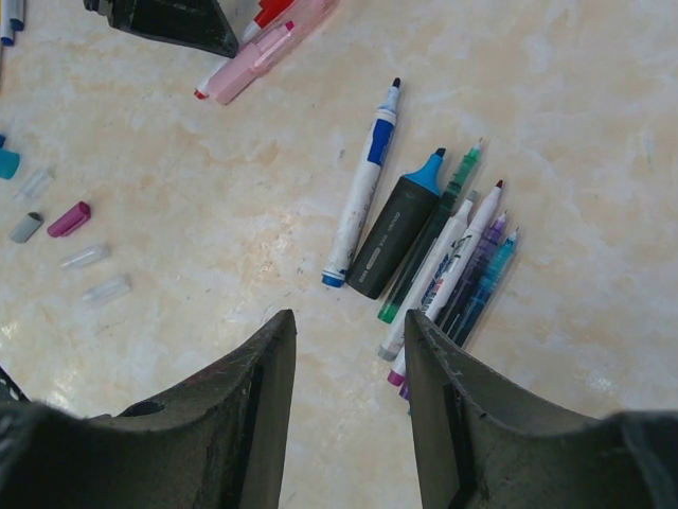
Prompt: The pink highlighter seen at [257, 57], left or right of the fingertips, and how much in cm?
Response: left by 7.1

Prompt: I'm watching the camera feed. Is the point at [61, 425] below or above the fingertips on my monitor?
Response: below

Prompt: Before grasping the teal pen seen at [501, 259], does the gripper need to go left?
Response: nope

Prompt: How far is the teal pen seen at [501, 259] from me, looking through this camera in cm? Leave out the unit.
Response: 25.7

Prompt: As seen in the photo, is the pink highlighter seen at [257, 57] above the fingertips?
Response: yep

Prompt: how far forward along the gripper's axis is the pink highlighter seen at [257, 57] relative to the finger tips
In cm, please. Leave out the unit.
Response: 24.3

